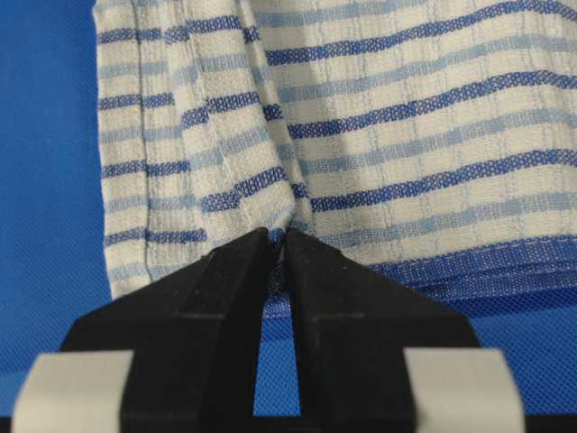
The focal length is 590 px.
Q: Give a pixel on a striped cloth, and its distance along the optical axis in cm.
A: (405,117), 20 centimeters
